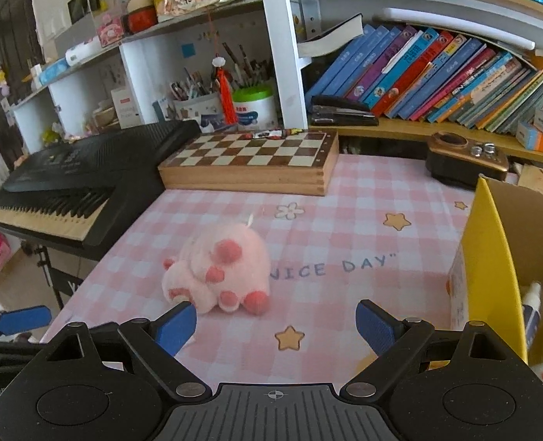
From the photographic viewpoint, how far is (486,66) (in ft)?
1.206

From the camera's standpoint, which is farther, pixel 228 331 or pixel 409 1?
pixel 409 1

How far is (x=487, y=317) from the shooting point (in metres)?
0.129

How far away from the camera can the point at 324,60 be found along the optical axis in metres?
0.498

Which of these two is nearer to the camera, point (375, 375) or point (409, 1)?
point (375, 375)

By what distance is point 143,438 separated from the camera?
0.038 metres

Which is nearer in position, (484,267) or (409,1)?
(484,267)

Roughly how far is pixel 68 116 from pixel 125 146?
46.5 cm

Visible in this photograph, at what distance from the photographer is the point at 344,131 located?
0.492 metres

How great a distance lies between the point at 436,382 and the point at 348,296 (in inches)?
8.55

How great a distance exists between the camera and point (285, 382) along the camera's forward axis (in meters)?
0.205

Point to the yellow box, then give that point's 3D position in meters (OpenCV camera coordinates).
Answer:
(490,262), at (0.137, 0.024, 0.143)

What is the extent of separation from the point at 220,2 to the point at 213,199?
344 millimetres

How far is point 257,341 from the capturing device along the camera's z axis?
0.239 metres

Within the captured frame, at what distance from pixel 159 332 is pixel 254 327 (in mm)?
170

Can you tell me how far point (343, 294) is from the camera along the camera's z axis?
0.868 ft

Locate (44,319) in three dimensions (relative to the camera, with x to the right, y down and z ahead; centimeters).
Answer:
(-19.4, 8.0, 18.0)

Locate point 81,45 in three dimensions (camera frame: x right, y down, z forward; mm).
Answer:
(-541, -506, 586)
